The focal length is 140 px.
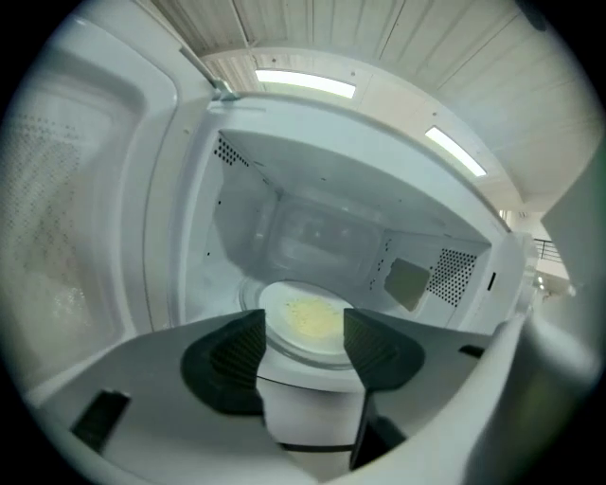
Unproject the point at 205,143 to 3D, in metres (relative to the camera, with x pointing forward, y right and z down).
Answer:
(0.068, -0.061, -0.060)

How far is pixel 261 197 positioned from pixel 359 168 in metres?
0.167

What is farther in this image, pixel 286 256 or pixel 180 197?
pixel 286 256

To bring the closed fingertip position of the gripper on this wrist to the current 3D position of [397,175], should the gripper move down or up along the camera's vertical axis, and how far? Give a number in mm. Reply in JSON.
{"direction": "up", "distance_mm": 88}

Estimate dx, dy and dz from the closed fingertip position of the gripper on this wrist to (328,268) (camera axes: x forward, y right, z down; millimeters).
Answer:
(230, 49, 16)

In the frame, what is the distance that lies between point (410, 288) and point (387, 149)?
0.204m

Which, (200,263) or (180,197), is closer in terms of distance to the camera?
(180,197)

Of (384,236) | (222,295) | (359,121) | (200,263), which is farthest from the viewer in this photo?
(384,236)

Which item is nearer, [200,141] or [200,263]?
[200,141]

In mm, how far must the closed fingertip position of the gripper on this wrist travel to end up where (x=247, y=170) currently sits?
141

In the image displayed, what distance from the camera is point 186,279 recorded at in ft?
0.300

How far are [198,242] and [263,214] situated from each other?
0.167 meters

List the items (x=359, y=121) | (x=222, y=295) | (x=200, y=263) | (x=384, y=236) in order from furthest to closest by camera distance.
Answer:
(x=384, y=236)
(x=222, y=295)
(x=200, y=263)
(x=359, y=121)

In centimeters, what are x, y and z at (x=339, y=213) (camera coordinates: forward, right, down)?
(31.0, 7.8, -5.9)

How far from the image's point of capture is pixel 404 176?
65 mm

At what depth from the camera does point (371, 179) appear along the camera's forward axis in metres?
0.084

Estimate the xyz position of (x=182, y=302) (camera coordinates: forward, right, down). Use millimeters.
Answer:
(92, -101, 52)

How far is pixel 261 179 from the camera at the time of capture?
175mm

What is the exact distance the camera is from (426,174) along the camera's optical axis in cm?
6.3

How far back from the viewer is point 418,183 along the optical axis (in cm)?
6.5

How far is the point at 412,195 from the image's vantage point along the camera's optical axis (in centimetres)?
8.3

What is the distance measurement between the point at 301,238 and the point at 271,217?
0.084 m

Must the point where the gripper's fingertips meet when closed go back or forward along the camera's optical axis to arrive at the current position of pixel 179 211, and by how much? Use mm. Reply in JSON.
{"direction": "back", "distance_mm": 38}

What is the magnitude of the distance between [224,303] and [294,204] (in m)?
0.234

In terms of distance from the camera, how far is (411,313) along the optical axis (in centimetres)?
16.0

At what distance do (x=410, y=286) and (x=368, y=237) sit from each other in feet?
0.527

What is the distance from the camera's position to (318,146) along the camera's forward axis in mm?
67
